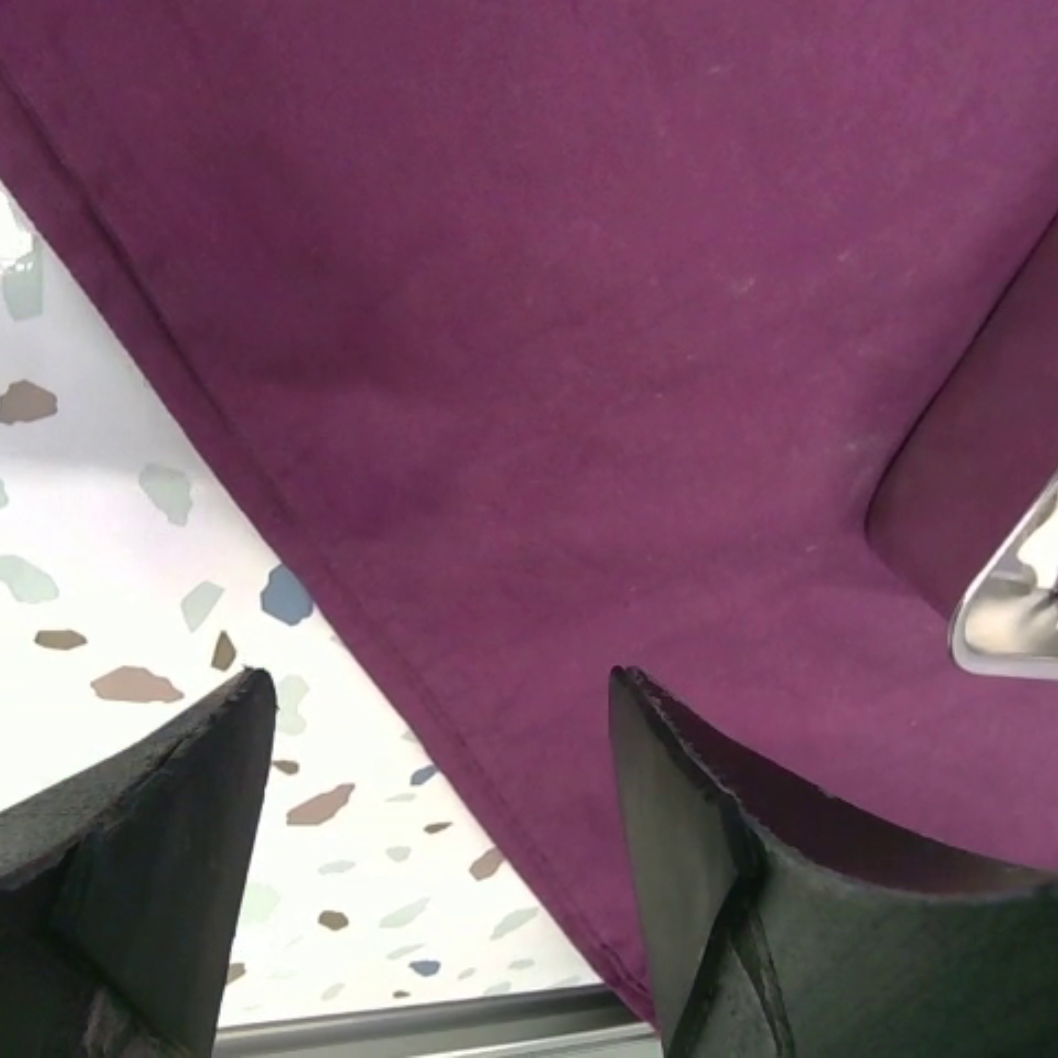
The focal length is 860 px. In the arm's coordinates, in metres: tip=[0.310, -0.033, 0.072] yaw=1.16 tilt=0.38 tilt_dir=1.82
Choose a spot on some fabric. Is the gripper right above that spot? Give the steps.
Fabric: pixel (552, 314)
Going straight down, the gripper lands at: (374, 502)
Gap right in the picture: about 0.040 m
Gap up in the picture: about 0.039 m
Picture right, in the arm's axes = (cos(yaw), sin(yaw)) = (cos(1.16), sin(1.16)) = (0.399, 0.917)
Picture up, in the arm's axes = (-sin(yaw), cos(yaw)) = (-0.917, 0.399)
Move = gap right * picture right + gap up * picture up = 0.040 * (0.399, 0.917) + 0.039 * (-0.917, 0.399) = (-0.020, 0.052) m
Goal = tip + move = (0.310, -0.033) + (-0.020, 0.052) = (0.290, 0.019) m
Length of the move = sqrt((-0.020)^2 + 0.052^2) = 0.056 m
Lined up (within 0.02 m)? 0.056 >= 0.02, so no
